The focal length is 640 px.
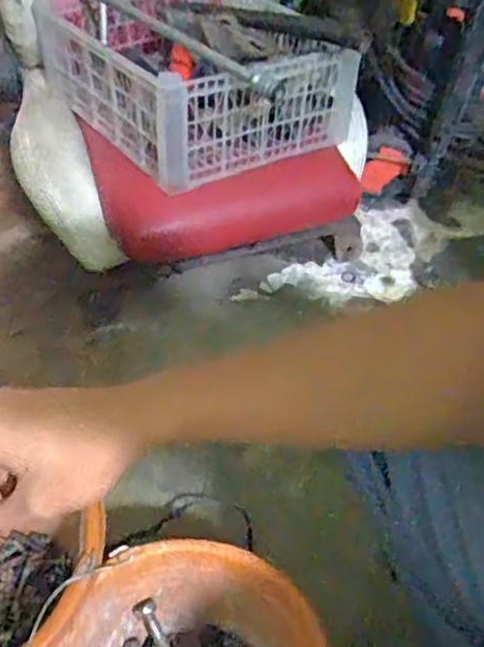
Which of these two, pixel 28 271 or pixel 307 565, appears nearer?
pixel 307 565

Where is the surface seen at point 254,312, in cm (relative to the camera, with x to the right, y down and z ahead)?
(2.1, -1.8, 105.0)

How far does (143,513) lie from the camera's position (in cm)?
76.1

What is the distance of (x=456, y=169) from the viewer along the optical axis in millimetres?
1215

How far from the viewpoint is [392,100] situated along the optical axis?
42.53 inches

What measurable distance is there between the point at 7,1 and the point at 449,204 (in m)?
0.824

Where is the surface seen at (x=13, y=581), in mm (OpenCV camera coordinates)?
(-253, 286, 688)

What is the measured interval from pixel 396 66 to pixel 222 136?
35.3 centimetres

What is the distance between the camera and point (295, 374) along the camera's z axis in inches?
42.74

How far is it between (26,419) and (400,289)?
0.842 m

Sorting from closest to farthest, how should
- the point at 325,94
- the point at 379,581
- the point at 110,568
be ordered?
the point at 110,568, the point at 379,581, the point at 325,94

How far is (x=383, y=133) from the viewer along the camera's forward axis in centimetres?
112.4

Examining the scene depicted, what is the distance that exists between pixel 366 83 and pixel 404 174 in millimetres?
223

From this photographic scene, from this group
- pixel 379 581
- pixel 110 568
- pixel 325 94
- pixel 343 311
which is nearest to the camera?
pixel 110 568

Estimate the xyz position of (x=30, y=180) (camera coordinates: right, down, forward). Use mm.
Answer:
(-291, -196, 868)

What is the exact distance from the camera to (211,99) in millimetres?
797

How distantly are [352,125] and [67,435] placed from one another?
2.517 feet

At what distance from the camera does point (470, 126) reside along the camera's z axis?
3.825 feet

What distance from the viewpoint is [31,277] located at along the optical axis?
106.0 cm

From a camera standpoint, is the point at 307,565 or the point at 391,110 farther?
the point at 391,110

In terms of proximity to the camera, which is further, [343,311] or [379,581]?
[343,311]

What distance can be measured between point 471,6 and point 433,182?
336 mm

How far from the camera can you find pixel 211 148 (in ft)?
2.818
